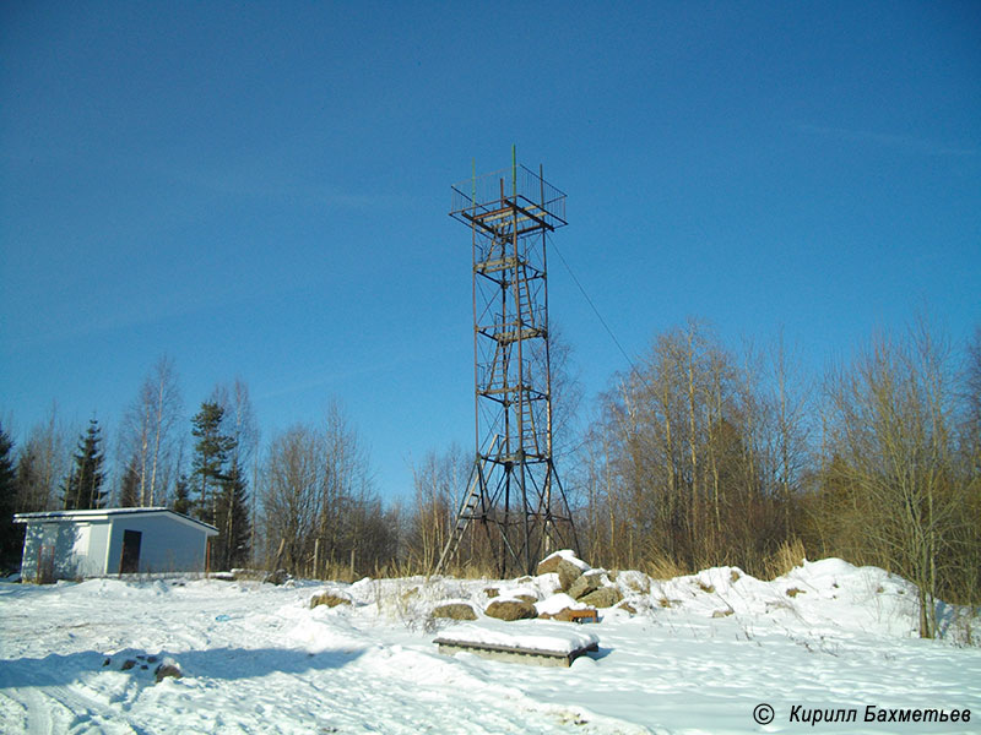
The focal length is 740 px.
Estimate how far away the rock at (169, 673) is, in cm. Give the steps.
Edge pixels: (154, 674), (180, 669)
True span ≈ 32.0 cm
Span in pixels = √((180 − 154)² + (674 − 669)²) = 26 px
Depth = focal length × true span ÷ span in pixels = 740 × 32.0 ÷ 26 = 910.8 cm
